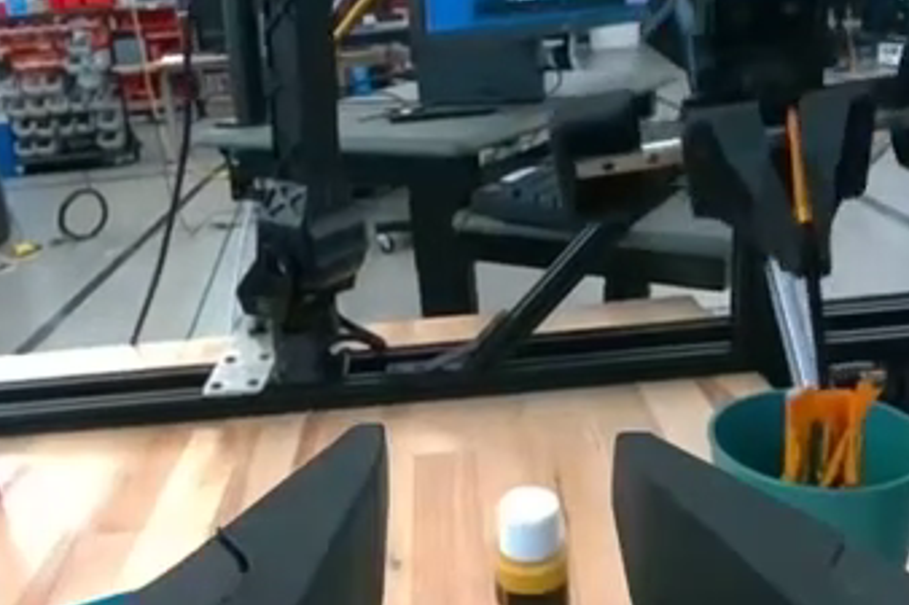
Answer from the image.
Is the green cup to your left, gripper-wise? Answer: no
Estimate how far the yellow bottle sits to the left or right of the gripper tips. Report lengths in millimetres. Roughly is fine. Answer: right: 35 millimetres
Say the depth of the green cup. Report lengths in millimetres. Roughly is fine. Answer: 338 millimetres
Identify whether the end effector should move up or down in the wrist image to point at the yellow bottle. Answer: down
